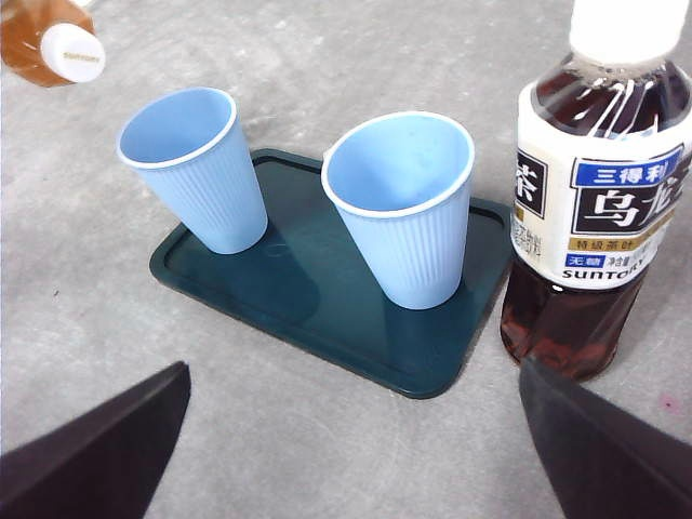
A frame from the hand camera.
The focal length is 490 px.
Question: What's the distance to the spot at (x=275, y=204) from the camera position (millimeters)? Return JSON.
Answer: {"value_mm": 421}

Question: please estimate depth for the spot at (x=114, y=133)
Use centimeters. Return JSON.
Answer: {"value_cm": 55.2}

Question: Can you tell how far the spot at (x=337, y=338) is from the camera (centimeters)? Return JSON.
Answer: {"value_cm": 32.7}

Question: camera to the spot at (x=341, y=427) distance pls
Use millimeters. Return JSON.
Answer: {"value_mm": 294}

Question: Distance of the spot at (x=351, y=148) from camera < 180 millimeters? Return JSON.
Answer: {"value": false}

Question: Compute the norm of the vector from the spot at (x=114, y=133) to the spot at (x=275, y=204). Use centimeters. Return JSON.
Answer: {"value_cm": 25.9}

